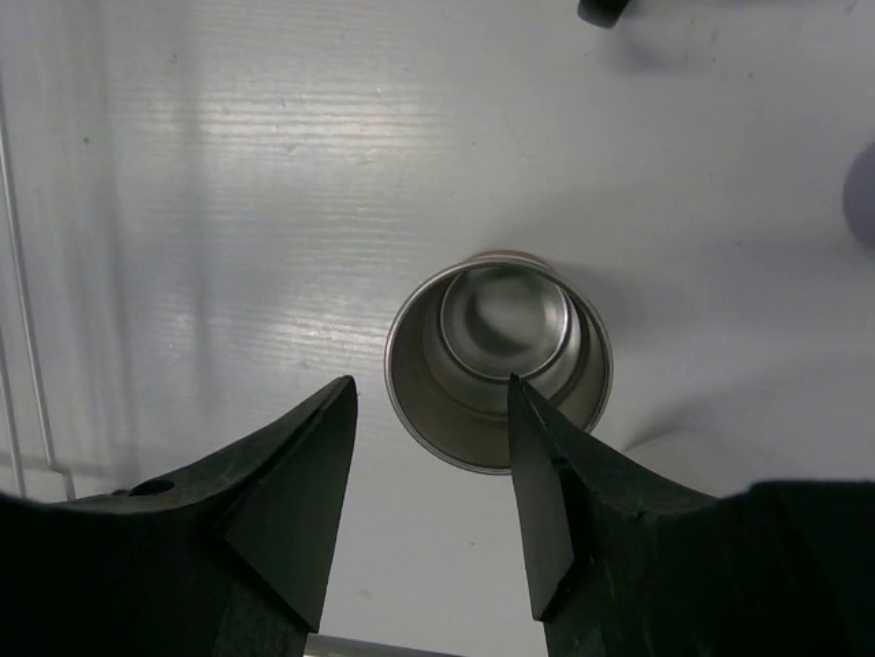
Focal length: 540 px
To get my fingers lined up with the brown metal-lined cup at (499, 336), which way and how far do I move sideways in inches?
Right: 1.2 inches.
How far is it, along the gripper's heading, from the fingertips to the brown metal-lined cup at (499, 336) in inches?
3.3 inches.
